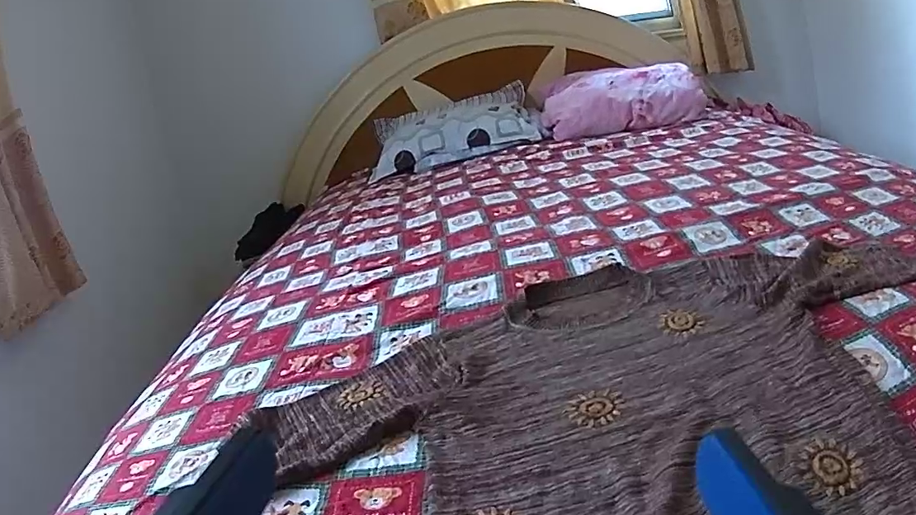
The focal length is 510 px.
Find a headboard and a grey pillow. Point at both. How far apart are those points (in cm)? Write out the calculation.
Headboard: pixel (477, 49), depth ≈ 181.3 cm
Grey pillow: pixel (445, 135), depth ≈ 168.4 cm
Gap across the image ≈ 41.5 cm
Depth gap = 181.3 - 168.4 = 12.9 cm
Total distance = √(gap across the image² + depth gap²) = √(41.5² + 12.9²) = 43.5 cm
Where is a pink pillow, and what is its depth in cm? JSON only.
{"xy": [619, 98], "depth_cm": 154.3}
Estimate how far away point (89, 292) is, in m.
1.276
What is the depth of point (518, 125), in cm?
166.5
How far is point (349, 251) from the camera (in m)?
1.081
